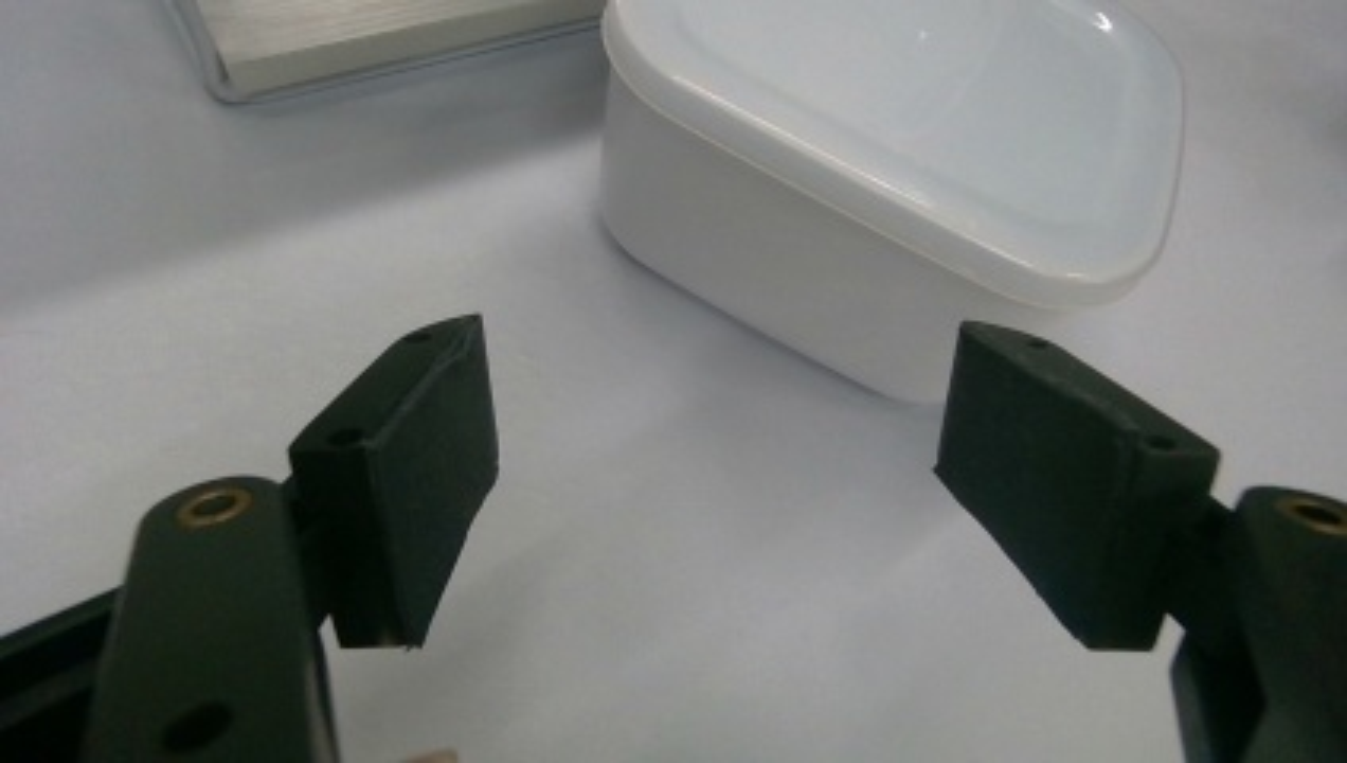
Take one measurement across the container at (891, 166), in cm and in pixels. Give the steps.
True span ≈ 12.7 cm
Opposite edges: (605, 200), (1170, 200)
Span in pixels = 1170 - 605 = 565 px
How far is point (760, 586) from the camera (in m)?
0.152
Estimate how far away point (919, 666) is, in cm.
15.1
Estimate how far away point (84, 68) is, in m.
0.181
